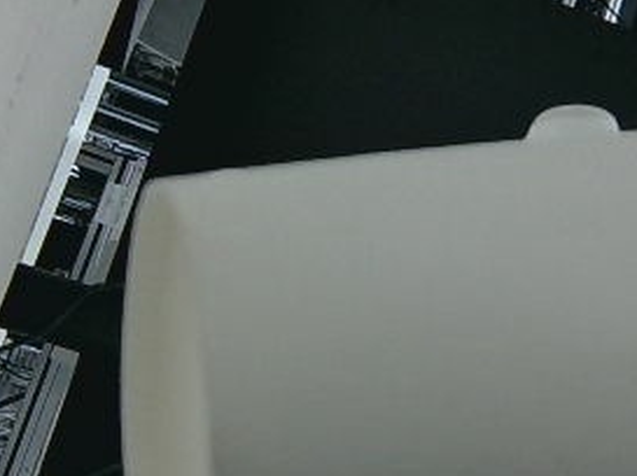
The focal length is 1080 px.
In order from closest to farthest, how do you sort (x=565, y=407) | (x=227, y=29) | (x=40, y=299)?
(x=565, y=407), (x=40, y=299), (x=227, y=29)

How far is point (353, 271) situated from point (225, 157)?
53.7 cm

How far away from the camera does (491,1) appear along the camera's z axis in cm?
65.4

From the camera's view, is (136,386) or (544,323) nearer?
(544,323)

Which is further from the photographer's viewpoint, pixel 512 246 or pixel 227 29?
pixel 227 29

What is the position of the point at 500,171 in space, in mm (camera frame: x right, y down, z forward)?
(19, -7, 114)

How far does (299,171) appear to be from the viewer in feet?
0.394

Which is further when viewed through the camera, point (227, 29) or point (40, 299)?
point (227, 29)

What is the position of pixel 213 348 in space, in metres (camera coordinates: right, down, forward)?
(-0.010, 0.011, 0.105)

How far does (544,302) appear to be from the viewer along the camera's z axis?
0.102 metres

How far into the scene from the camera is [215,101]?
2.111 feet

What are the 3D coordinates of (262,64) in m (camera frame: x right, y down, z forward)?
(-0.032, -0.102, 0.646)

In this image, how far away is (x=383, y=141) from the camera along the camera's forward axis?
0.644 meters

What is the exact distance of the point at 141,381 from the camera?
0.121 meters

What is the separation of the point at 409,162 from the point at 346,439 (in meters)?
0.034

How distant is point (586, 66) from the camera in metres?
0.653

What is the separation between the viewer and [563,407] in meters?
0.100

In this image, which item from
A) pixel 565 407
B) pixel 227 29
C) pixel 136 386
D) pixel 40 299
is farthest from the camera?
pixel 227 29

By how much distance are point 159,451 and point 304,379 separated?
22 mm

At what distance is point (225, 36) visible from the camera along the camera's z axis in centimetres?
64.7

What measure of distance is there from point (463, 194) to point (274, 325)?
24 millimetres
